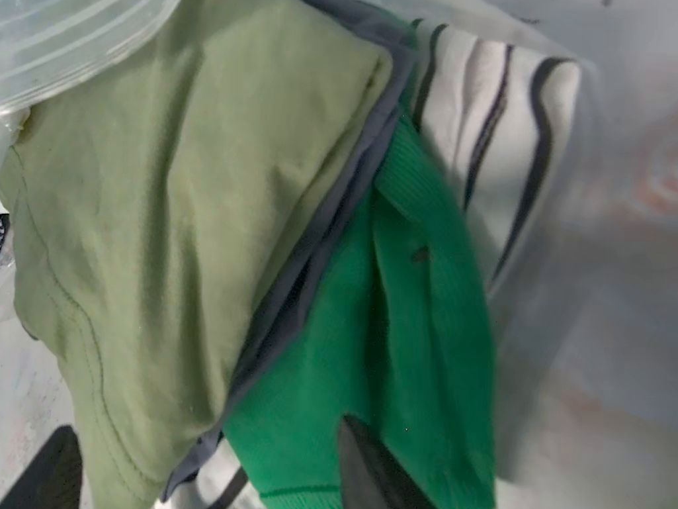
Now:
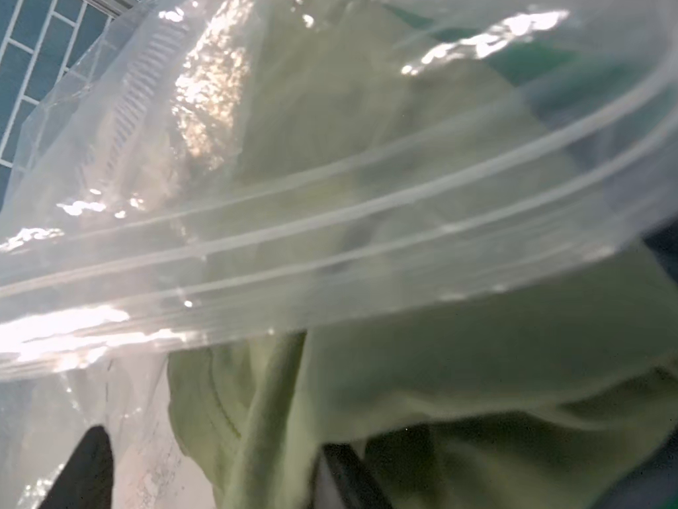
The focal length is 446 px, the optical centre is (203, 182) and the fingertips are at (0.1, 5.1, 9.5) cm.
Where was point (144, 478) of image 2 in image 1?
[24, 429]
